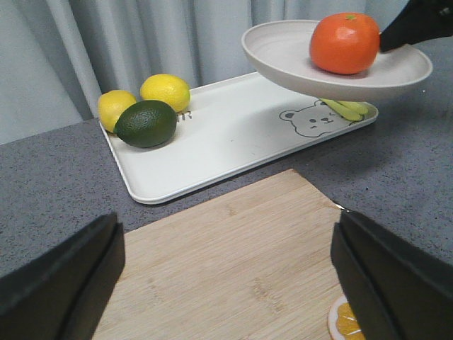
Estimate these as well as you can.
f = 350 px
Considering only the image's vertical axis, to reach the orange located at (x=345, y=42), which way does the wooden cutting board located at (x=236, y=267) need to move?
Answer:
up
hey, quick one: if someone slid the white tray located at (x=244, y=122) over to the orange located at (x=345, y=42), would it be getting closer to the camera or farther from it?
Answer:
closer
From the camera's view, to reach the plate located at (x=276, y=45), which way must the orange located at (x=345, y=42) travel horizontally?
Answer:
left
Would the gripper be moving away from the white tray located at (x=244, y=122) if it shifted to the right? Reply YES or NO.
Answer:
NO
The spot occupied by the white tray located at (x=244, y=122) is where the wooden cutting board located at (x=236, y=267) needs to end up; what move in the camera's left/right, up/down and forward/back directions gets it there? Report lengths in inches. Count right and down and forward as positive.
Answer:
[0.8, -5.9, 9.5]
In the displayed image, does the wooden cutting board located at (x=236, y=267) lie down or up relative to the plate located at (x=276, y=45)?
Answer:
down
